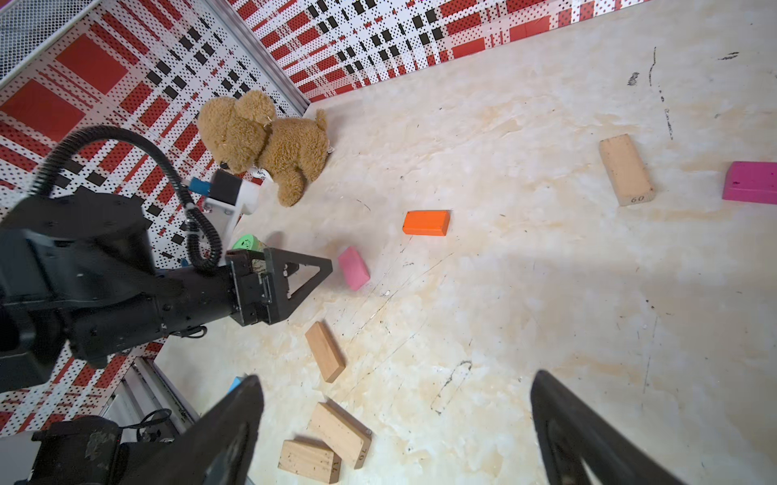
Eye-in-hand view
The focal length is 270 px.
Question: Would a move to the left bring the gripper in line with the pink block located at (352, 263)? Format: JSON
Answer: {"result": true}

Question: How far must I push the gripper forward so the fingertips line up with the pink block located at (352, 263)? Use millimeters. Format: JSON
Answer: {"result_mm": 282}

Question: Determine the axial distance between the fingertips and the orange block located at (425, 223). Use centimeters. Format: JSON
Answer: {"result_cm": 27.1}

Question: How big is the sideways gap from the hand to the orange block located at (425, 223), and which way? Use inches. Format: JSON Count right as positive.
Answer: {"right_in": 1.7}

